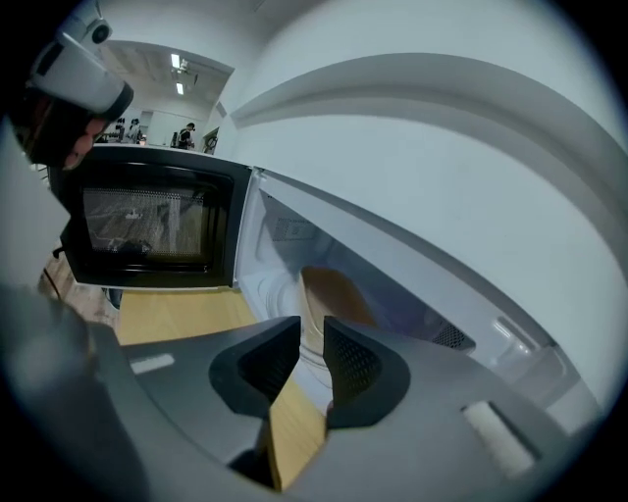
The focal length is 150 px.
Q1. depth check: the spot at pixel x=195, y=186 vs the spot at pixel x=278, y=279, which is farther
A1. The spot at pixel x=278, y=279.

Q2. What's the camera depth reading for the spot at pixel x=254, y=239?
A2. Approx. 26 cm.

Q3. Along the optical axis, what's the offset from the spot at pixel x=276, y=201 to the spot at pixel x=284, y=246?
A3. Approx. 11 cm.

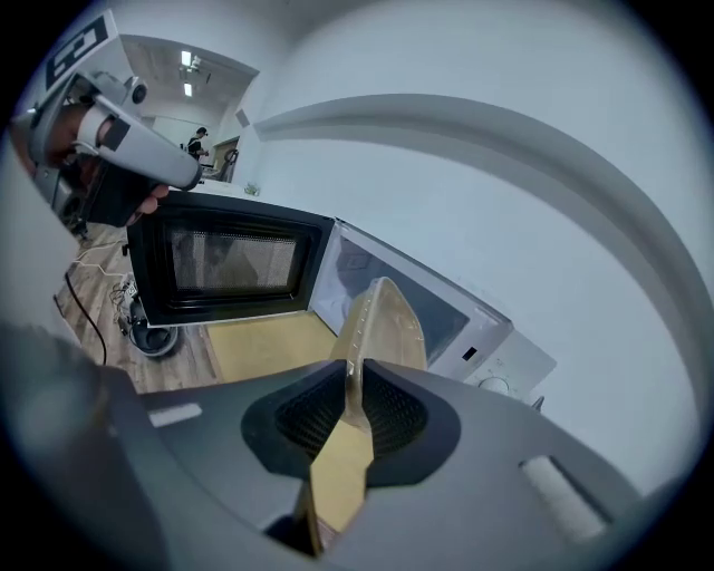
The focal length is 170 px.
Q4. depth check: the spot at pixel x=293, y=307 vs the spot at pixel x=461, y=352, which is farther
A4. The spot at pixel x=293, y=307.

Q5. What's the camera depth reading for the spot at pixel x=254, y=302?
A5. Approx. 32 cm.

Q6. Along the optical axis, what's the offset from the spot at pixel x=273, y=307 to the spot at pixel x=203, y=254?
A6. Approx. -14 cm.

